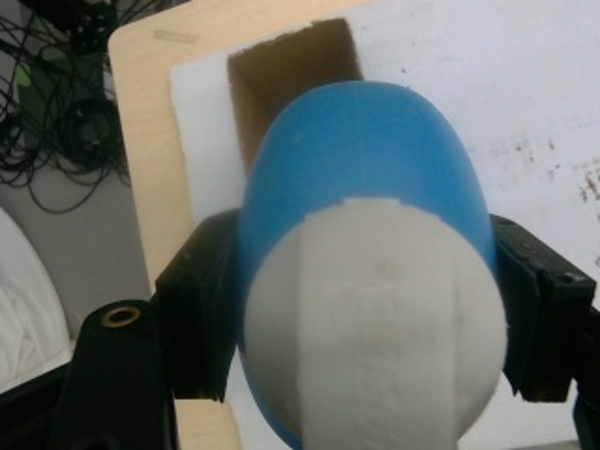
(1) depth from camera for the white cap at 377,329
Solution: 5.6 cm
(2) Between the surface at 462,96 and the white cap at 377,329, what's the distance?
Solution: 43.6 cm
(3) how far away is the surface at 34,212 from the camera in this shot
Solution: 124.1 cm
